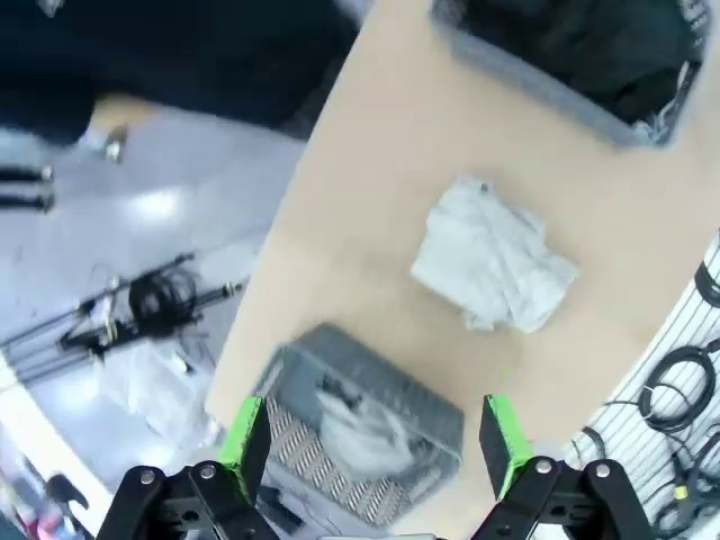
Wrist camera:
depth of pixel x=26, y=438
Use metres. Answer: 1.32 metres
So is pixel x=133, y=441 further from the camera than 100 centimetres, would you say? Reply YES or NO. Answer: YES
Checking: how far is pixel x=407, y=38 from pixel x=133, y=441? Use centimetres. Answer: 289 centimetres
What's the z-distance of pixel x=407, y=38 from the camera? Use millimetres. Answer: 508 millimetres
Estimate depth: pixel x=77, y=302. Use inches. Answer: 88 inches
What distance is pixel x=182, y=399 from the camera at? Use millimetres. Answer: 2037 millimetres
